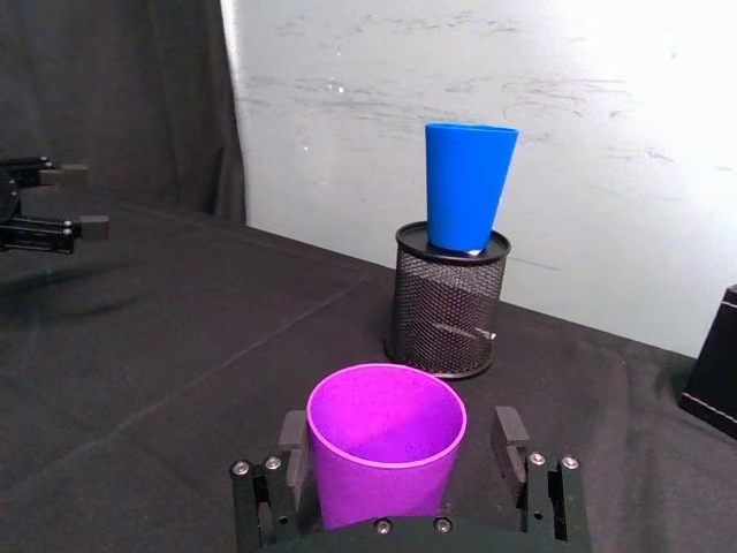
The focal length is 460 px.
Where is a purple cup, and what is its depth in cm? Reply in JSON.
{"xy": [387, 423], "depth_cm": 17.8}
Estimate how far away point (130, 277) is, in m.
0.479
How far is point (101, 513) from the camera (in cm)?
22.2
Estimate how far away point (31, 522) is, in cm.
21.6
